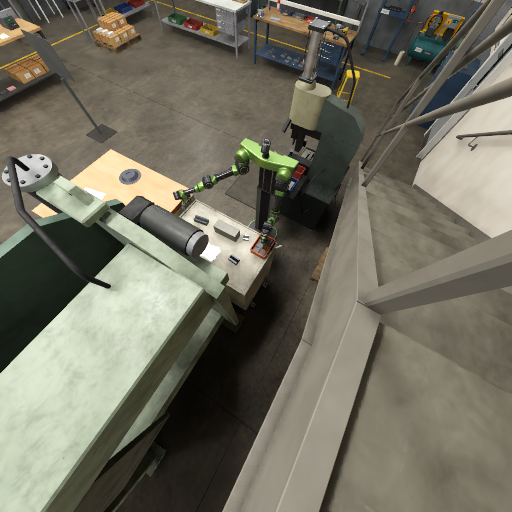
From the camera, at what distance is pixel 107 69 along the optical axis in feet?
17.131

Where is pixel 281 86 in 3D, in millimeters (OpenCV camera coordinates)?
(665, -4418, 5178)

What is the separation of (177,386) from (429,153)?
579.7cm

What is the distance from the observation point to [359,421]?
0.376 meters

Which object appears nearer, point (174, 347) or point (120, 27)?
point (174, 347)

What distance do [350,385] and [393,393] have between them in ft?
0.416

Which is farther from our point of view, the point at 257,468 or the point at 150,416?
the point at 150,416

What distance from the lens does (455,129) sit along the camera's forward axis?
340.7 cm

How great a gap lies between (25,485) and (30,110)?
7.001 meters

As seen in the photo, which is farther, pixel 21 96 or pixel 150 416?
pixel 21 96

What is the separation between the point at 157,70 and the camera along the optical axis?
528.3 centimetres

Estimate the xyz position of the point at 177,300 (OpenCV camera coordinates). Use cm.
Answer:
(-37.3, 21.2, 94.4)

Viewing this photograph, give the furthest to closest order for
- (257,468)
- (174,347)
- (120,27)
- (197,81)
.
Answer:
(120,27)
(197,81)
(174,347)
(257,468)

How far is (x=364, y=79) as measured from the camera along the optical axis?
17.880 feet

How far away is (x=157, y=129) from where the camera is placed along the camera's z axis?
4.351 m

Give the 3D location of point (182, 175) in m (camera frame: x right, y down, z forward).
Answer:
(-1.423, -1.558, 3.846)

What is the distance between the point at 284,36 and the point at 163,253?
8.849 meters

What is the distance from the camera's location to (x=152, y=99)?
187.90 inches

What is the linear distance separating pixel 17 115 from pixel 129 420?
22.842ft

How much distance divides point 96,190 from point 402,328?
3067 mm

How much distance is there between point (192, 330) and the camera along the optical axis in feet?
3.755

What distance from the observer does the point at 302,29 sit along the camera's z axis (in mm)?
4545

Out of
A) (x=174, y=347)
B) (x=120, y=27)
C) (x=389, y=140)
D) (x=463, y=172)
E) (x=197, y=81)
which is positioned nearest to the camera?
(x=174, y=347)
